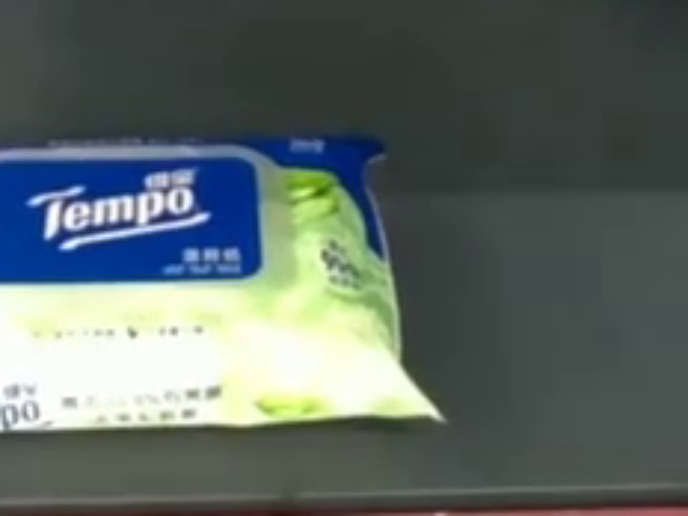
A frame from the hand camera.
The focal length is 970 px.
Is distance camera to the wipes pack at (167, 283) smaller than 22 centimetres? no
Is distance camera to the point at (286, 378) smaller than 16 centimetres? no
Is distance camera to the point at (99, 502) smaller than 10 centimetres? no
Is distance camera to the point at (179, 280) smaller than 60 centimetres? yes
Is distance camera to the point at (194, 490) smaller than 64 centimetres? yes
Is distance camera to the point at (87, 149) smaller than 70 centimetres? yes
